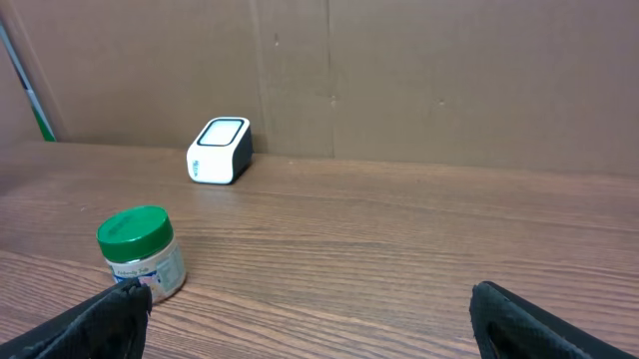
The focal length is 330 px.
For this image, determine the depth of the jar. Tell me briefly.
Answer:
The estimated depth of the jar from the camera is 29.8 centimetres.
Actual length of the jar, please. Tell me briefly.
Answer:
The longest measurement of the jar is around 9.8 centimetres.
